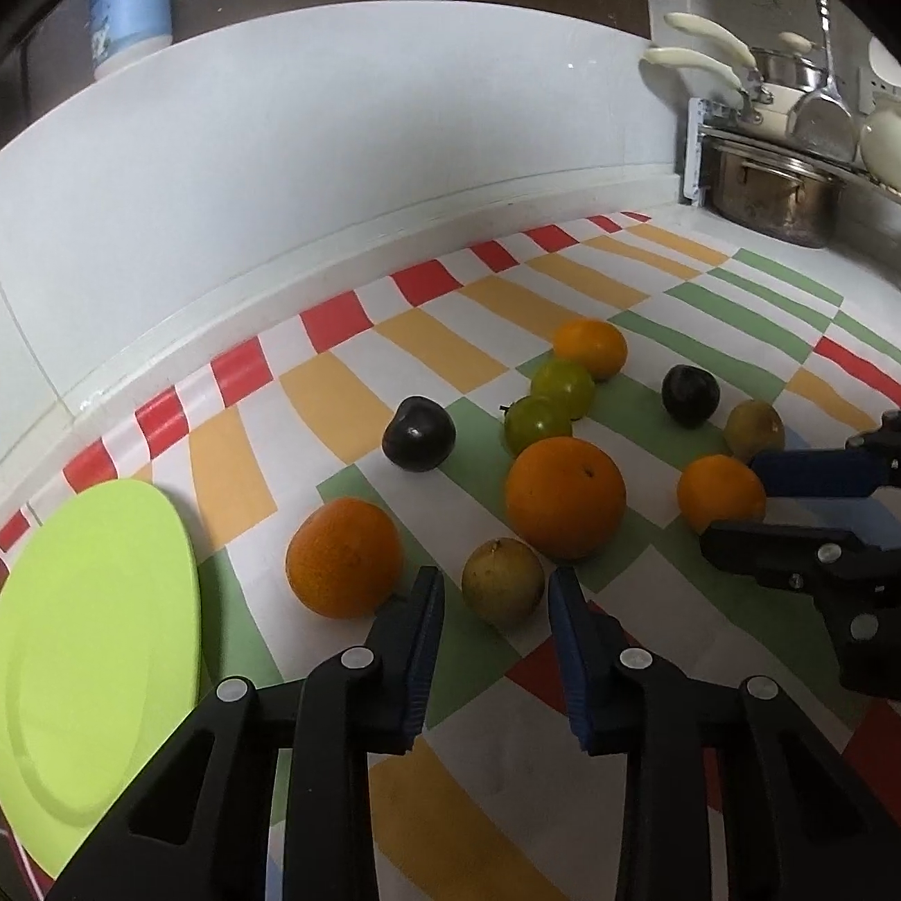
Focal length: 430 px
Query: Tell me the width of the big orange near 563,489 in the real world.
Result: Around 39 millimeters.
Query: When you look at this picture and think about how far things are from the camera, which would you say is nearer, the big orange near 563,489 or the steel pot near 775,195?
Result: The big orange.
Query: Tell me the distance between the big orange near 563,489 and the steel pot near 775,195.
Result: Around 521 millimeters.
